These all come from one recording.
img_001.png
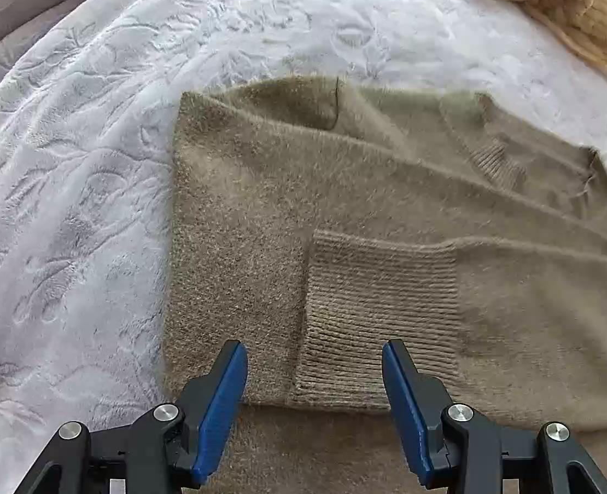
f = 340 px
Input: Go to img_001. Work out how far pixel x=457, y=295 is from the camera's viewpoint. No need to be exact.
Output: Approx. 164 millimetres
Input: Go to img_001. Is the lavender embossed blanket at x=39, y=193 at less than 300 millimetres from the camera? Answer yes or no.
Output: Yes
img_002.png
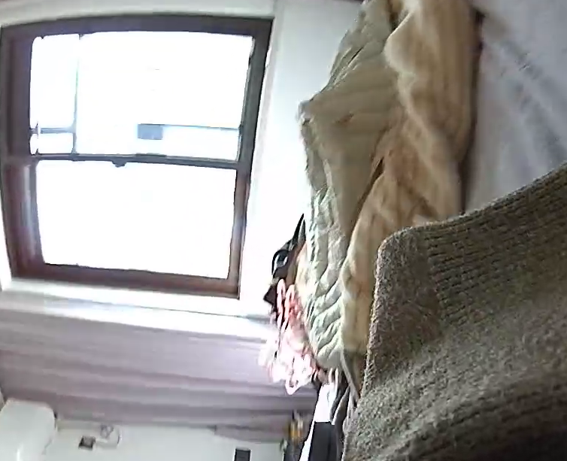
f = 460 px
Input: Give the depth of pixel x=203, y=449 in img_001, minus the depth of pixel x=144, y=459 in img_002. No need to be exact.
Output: -2218 millimetres
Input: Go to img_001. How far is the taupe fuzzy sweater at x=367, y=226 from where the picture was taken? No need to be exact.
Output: Approx. 170 millimetres
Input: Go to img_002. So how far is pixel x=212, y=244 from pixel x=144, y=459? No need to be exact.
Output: Approx. 1259 millimetres
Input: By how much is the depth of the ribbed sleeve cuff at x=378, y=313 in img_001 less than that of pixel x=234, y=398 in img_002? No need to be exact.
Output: 2234 millimetres
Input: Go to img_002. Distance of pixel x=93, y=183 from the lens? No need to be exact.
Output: Approx. 2159 millimetres
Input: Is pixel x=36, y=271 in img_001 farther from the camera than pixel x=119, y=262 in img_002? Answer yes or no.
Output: No
